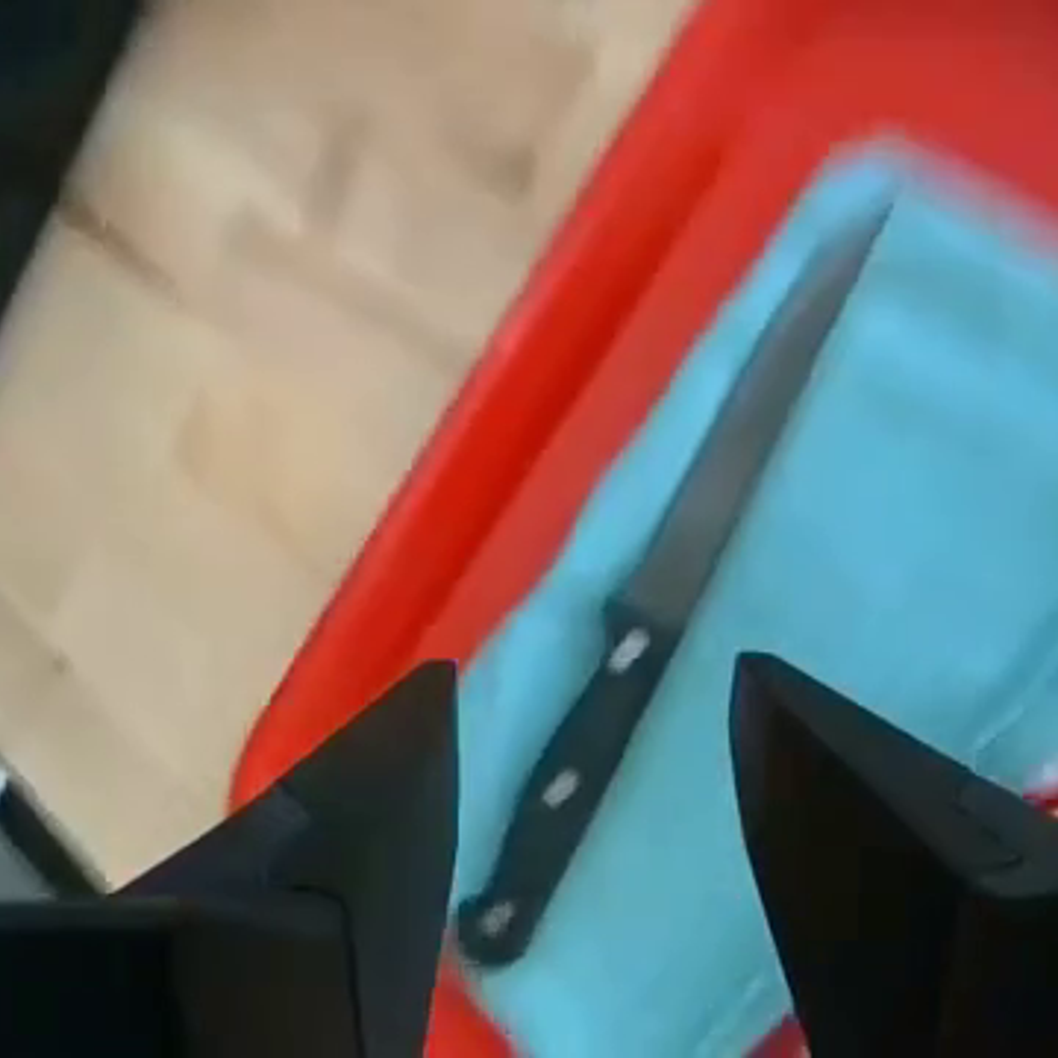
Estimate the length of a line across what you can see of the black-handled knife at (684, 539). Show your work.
True size: about 20.1 cm
Endpoints: (477, 962), (831, 242)
Size in the image = sqrt((831 - 477)^2 + (962 - 242)^2) = 802 px
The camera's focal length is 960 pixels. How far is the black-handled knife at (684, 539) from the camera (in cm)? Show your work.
Depth = focal length * true size / size in the image = 960 * 20.1 / 802 = 24.1 cm
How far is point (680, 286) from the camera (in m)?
0.242
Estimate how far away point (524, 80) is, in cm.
27.4
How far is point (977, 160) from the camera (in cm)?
21.4
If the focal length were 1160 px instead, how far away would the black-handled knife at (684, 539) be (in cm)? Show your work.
Depth = focal length * true size / size in the image = 1160 * 20.1 / 802 = 29.1 cm
